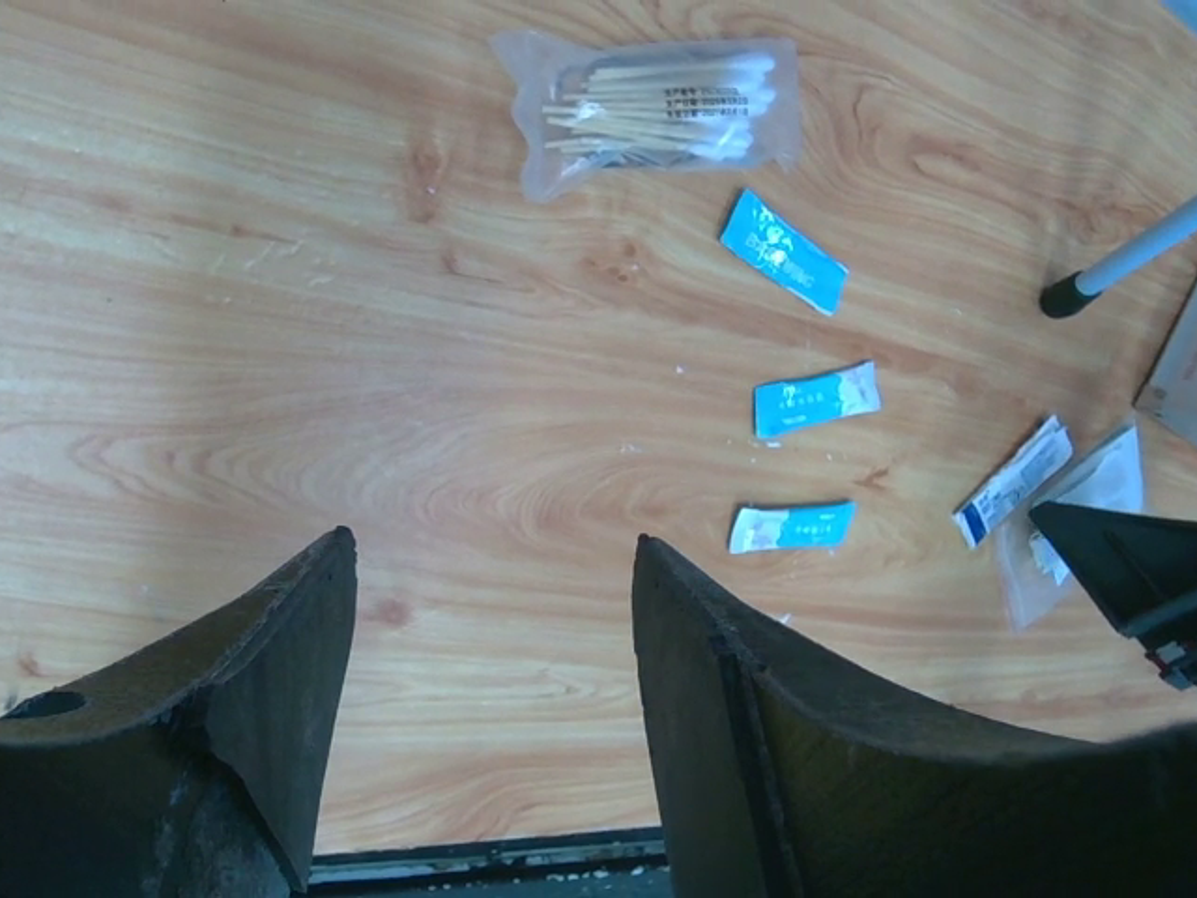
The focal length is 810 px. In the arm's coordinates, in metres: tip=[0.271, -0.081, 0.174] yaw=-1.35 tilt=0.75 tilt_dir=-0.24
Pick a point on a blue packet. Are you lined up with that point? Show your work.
Blue packet: pixel (762, 238)
Going straight down, the gripper lands at: (320, 403)
Error right in the picture ~ 0.191 m
Error up in the picture ~ 0.064 m
Picture right, in the arm's axes = (cos(yaw), sin(yaw)) = (cos(-1.35), sin(-1.35)) = (0.219, -0.976)
Picture up, in the arm's axes = (-sin(yaw), cos(yaw)) = (0.976, 0.219)
Move = error right * picture right + error up * picture up = 0.191 * (0.219, -0.976) + 0.064 * (0.976, 0.219) = (0.104, -0.172) m
Target = tip + move = (0.271, -0.081) + (0.104, -0.172) = (0.375, -0.253) m
Distance to move = sqrt(0.104**2 + (-0.172)**2) = 0.201 m
Lined up (within 0.02 m)? 0.201 >= 0.02, so no
